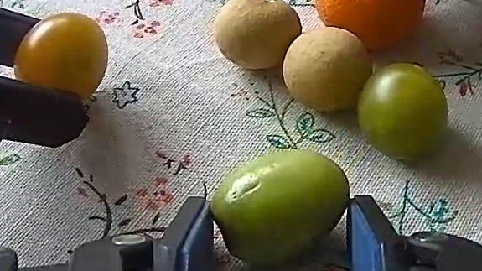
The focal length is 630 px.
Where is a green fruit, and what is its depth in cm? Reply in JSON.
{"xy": [276, 203], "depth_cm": 13.4}
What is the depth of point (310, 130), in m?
0.191
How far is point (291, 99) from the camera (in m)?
0.200
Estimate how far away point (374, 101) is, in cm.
17.3
